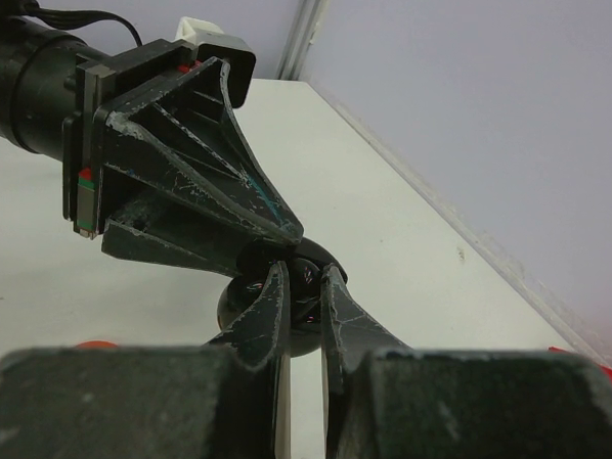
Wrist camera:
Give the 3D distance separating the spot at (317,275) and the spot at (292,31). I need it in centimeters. Estimated: 70.8 centimeters.
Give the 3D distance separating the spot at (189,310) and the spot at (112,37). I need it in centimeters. Estimated: 45.7 centimeters.
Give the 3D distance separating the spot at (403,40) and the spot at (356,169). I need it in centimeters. Estimated: 20.4 centimeters.
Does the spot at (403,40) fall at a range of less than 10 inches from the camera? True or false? False
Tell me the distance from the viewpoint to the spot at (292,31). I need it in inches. It's roughly 28.7 inches from the lens.
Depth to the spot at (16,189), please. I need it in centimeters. I'd estimate 36.4 centimeters.
